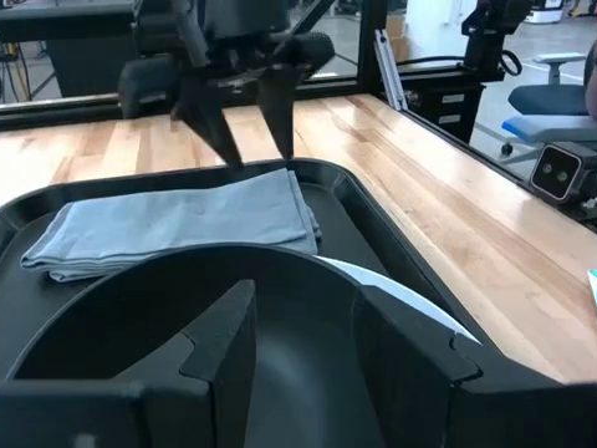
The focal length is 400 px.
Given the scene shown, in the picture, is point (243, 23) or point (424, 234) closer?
point (243, 23)

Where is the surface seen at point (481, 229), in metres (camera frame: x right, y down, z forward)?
(0.167, 0.005, 0.382)

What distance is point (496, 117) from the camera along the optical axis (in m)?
3.020

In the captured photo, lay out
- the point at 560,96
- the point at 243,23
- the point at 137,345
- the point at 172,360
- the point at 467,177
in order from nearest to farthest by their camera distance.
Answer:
the point at 172,360 → the point at 137,345 → the point at 243,23 → the point at 467,177 → the point at 560,96

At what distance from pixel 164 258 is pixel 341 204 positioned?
232mm

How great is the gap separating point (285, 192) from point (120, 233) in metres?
0.157

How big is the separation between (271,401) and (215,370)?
0.574ft

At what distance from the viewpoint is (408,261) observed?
1.013ft

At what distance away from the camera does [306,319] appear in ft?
0.734

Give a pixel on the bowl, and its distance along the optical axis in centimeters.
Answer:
(116, 325), 20.3 centimeters

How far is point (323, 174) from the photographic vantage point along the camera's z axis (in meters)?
0.445

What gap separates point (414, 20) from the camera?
11.856ft

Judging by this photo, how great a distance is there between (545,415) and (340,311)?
0.549ft

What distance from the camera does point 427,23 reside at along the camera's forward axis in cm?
355.9

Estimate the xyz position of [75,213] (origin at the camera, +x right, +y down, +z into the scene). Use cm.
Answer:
(-21.7, -1.0, 37.4)

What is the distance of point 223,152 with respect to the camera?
33.4cm

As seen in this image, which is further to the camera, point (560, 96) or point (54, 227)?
point (560, 96)

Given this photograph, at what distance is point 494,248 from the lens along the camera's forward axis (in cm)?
35.7
